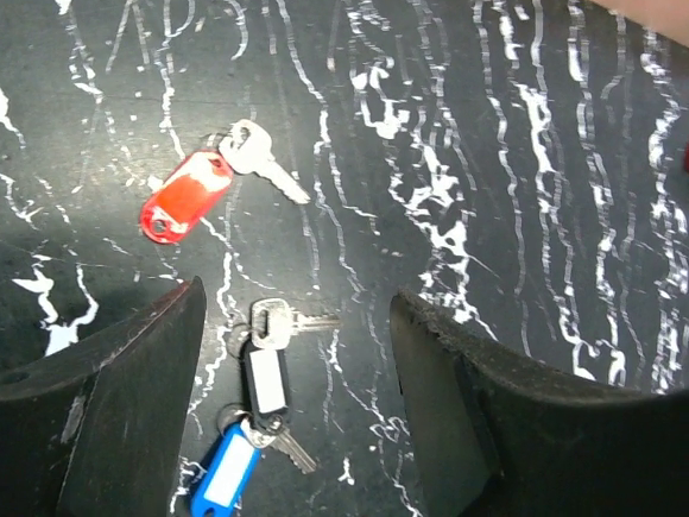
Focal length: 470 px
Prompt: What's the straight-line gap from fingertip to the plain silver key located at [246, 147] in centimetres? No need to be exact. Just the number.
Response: 10

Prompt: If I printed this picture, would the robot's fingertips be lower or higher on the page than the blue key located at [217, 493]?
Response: Higher

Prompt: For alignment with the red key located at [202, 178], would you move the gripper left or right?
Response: left

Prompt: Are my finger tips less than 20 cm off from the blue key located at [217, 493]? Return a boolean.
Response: True

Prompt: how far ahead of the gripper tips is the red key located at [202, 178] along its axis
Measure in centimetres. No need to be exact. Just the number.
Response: 7

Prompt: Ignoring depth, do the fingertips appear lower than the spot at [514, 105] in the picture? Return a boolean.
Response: True

